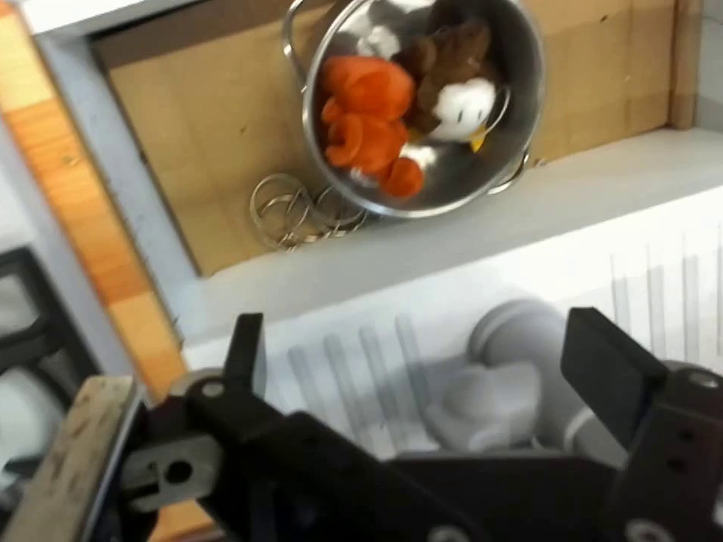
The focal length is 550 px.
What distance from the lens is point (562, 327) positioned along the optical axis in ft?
0.852

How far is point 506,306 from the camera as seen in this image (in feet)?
0.904

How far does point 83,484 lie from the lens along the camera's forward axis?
8.1 cm

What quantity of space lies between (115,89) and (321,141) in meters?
0.116

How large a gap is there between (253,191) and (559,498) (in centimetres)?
27.1

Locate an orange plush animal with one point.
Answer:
[368,89]

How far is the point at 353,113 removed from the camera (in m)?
0.279

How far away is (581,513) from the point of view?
81mm

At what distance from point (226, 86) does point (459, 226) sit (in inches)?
5.87

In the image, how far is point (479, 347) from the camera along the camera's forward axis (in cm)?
27.8

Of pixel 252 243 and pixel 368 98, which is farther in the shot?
pixel 252 243

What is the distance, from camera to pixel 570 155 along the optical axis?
355mm

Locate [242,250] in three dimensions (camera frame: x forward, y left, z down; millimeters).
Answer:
(341, 75, -13)

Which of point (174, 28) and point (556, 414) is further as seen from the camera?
point (174, 28)

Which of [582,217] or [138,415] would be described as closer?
[138,415]

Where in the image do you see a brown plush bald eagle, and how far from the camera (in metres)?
(459, 63), 0.287 metres

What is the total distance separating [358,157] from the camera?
27.8cm

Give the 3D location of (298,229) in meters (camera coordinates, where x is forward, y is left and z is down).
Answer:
(0.340, 0.039, -0.025)

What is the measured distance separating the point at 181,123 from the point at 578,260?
0.220m
